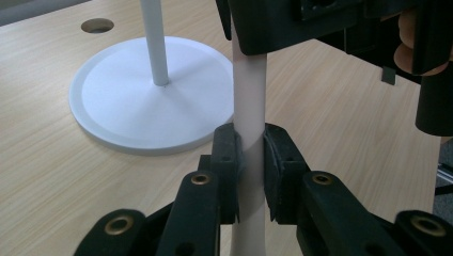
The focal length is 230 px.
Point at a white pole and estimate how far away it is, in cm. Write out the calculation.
Location: (152, 30)
Edges: (147, 43), (164, 41)
Size in pixels = √((164 - 147)² + (43 - 41)²) = 17 px
True size ≈ 1.8 cm
Depth = focal length · true size / size in pixels = 230 · 1.8 / 17 = 24.4 cm
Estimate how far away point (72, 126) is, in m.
0.252
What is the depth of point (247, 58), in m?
0.083
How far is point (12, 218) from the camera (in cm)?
19.0
